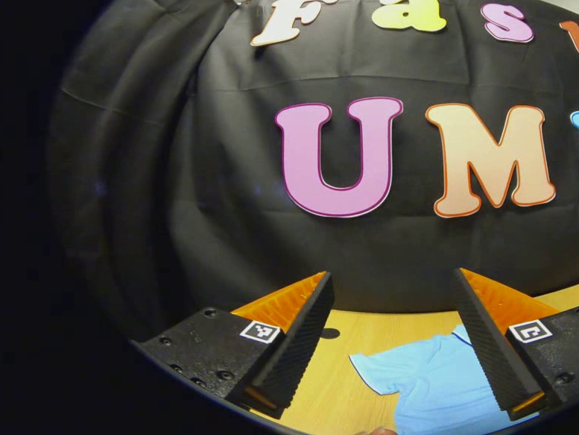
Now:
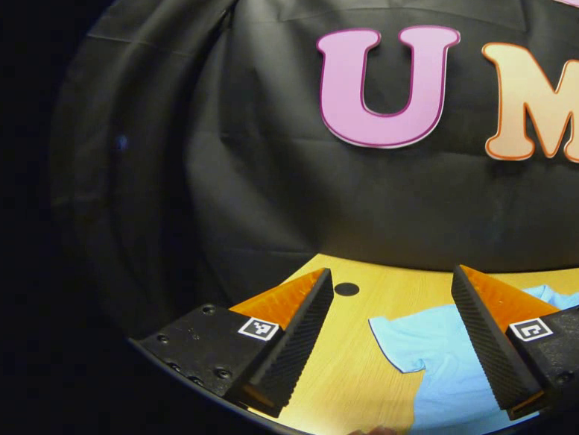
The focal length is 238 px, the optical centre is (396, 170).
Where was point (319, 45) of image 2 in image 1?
[277, 120]
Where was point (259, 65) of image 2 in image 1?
[226, 137]
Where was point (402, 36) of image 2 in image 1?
[351, 110]
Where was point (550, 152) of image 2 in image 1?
[497, 203]
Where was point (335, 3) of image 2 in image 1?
[289, 72]
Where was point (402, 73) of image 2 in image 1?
[353, 147]
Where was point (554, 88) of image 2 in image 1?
[497, 140]
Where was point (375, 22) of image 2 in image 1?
[326, 94]
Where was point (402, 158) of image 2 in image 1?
[361, 224]
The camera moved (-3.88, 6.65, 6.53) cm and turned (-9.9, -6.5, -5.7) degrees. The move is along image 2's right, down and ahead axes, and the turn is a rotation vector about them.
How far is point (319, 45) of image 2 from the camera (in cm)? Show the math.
In image 1: (277, 120)
Lens distortion: too large to triangulate
Depth by eye: about 46.9 cm
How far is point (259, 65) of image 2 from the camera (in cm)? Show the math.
In image 1: (226, 137)
Lens distortion: too large to triangulate
Depth by eye: about 48.1 cm
